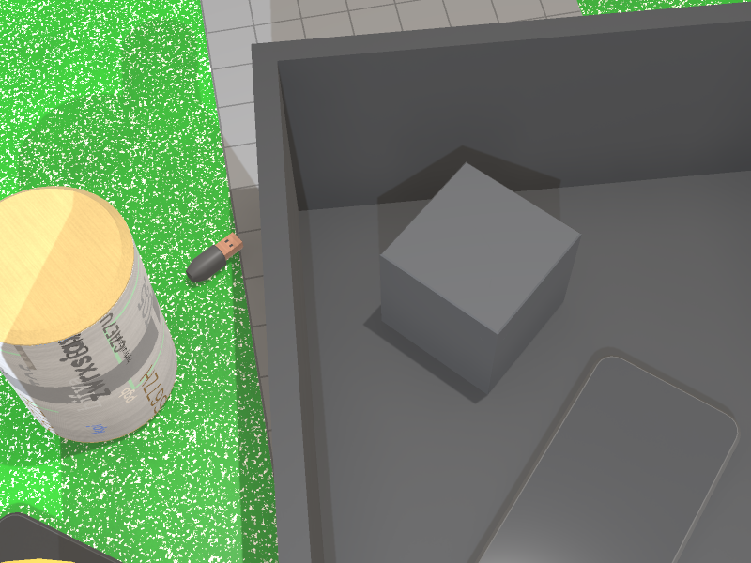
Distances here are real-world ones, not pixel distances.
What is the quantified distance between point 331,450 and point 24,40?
31.3cm

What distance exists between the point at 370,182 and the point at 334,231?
0.032 metres

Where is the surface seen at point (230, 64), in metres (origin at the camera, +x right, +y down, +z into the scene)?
(-0.082, -0.123, 0.633)

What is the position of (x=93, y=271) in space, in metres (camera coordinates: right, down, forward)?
(-0.111, -0.004, 0.440)

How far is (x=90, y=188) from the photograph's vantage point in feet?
1.948

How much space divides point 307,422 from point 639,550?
15.7cm

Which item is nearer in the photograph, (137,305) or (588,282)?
(137,305)

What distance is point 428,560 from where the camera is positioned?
1.600 ft

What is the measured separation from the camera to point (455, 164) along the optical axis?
1.825 feet

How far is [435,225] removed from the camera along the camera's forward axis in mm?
498

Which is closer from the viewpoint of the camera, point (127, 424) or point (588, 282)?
point (127, 424)

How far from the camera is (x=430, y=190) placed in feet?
1.885

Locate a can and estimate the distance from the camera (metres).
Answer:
[80, 316], 0.431 metres

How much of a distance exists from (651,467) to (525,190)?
0.531 ft

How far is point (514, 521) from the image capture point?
1.598 feet

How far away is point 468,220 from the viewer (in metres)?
0.499

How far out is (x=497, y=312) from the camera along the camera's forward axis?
47.5cm

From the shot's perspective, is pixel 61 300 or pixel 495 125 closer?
pixel 61 300
